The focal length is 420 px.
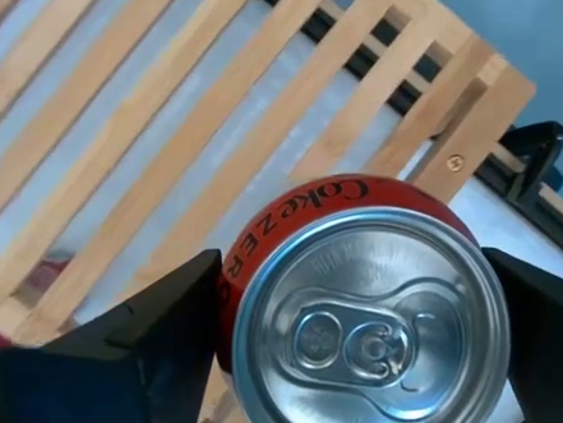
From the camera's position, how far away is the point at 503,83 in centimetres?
19.7

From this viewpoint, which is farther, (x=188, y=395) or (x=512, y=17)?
(x=512, y=17)

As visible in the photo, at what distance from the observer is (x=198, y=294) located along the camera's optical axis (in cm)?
8.5

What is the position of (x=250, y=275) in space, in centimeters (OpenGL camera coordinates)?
(-0.6, -1.3, -8.3)

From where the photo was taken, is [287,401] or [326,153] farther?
[326,153]

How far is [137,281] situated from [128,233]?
2.4 centimetres

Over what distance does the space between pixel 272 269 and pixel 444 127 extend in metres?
0.163

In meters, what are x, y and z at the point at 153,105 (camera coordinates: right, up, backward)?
(-0.060, 0.050, -0.200)

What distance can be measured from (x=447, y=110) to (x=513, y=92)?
0.120ft

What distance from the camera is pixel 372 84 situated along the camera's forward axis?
0.646ft

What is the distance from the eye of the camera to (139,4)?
0.640 feet

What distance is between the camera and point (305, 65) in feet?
0.641

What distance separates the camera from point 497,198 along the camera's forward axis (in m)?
0.370

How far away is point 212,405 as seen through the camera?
21.4 centimetres

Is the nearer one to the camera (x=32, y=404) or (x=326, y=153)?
(x=32, y=404)

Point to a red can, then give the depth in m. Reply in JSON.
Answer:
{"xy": [369, 334], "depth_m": 0.081}

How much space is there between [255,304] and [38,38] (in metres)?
0.188

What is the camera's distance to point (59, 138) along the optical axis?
0.662ft
